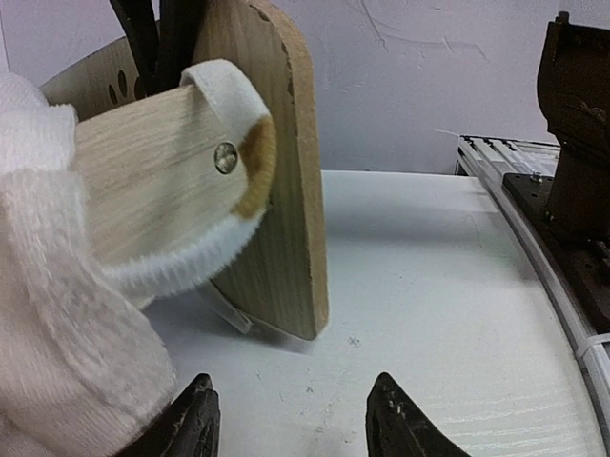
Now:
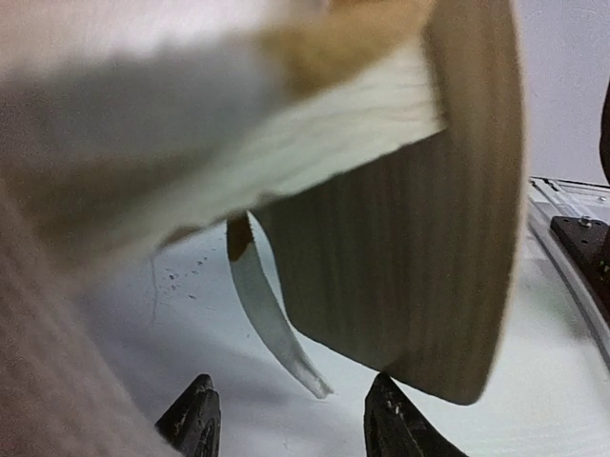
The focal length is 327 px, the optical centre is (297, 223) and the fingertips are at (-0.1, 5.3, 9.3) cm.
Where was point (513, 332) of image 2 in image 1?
[461, 277]
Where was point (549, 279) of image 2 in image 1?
[499, 230]
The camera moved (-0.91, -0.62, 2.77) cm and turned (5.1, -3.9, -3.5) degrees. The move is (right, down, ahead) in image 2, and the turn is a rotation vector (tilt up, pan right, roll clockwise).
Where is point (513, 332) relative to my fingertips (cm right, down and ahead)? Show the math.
Match in image 1: (461, 277)
Lens distortion: too large to triangulate
Depth by eye ≈ 15.5 cm
Right of the camera ≈ 12.7 cm
Down from the camera ≈ 6.4 cm
From the fingertips = (right, down, depth) - fingertips = (12.7, 6.4, 15.5) - (-0.1, 5.3, 9.3) = (12.8, 1.1, 6.2) cm
Between the fingers? no
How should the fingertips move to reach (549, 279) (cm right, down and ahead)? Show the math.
Match in image 1: (499, 230)
Lens distortion: too large to triangulate
Depth by eye ≈ 19.3 cm
Right of the camera ≈ 19.1 cm
Down from the camera ≈ 4.2 cm
From the fingertips = (right, down, depth) - fingertips = (19.1, 4.2, 19.3) - (-0.1, 5.3, 9.3) = (19.2, -1.1, 10.0) cm
Between the fingers? no
